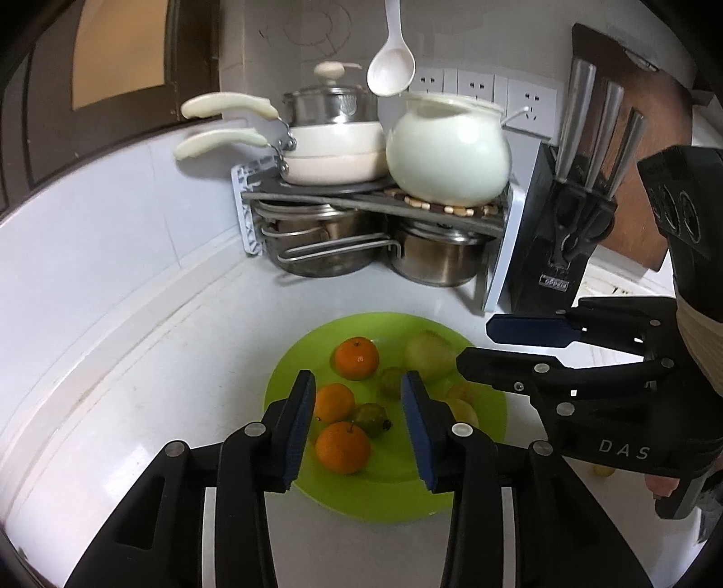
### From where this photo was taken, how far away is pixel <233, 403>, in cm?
24 centimetres

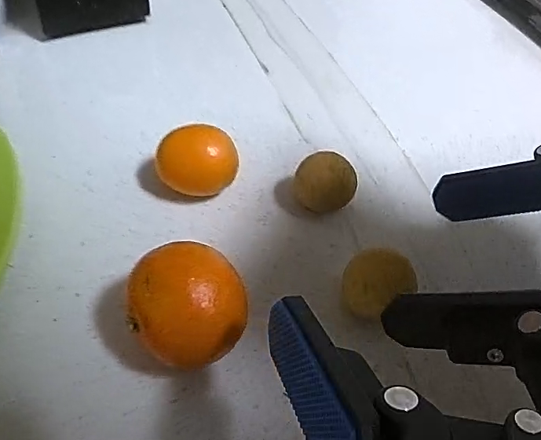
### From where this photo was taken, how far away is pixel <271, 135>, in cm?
25 centimetres

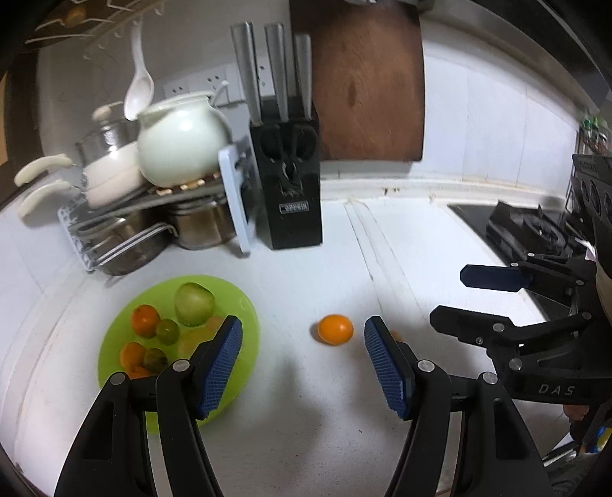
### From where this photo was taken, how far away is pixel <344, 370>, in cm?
21 centimetres

